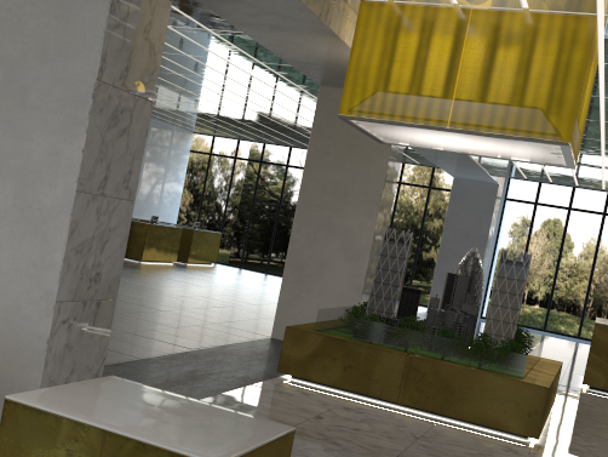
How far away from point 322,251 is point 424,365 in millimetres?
6421

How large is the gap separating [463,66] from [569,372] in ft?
50.0

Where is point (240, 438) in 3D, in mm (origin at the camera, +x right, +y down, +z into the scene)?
(-362, 1204, 6150)

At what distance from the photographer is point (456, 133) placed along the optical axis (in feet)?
54.6

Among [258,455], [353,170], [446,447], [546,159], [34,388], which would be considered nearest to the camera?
[258,455]

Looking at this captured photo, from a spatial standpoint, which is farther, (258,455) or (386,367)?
(386,367)

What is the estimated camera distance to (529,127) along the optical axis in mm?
16002

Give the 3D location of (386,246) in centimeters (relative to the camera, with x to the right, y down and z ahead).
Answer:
(131, 31, 1909)

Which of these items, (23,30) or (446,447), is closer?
(23,30)

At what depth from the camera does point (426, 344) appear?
55.4ft

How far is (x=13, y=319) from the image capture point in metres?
9.10

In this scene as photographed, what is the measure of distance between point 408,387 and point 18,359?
8504 millimetres

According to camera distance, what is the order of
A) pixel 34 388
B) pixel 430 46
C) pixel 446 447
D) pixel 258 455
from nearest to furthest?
pixel 258 455
pixel 34 388
pixel 446 447
pixel 430 46

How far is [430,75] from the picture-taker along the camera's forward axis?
16.3 meters

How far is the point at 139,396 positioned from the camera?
6.65 m

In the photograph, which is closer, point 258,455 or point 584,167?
point 258,455

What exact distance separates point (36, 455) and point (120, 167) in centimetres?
458

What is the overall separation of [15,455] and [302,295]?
56.0ft

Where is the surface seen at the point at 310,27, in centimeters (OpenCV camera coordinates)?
(8, -300, 1629)

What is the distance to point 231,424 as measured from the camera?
6.48 m

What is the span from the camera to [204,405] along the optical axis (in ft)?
22.6

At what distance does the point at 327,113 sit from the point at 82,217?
45.5 feet

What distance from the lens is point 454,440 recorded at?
49.3 feet
